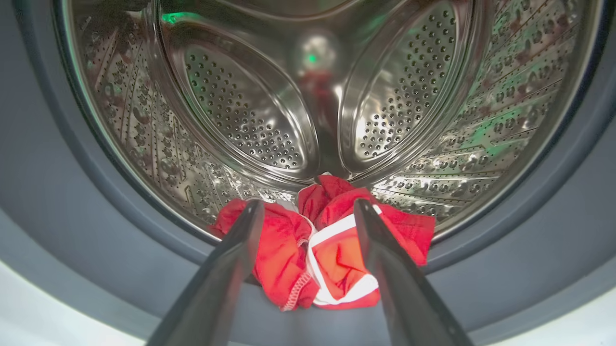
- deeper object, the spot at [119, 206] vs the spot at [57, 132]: The spot at [119, 206].
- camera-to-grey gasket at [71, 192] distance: 14.8cm.
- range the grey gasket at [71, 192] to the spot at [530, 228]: 27.7cm.
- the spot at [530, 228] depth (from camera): 12.2cm.
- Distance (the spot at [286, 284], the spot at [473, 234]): 12.8cm.
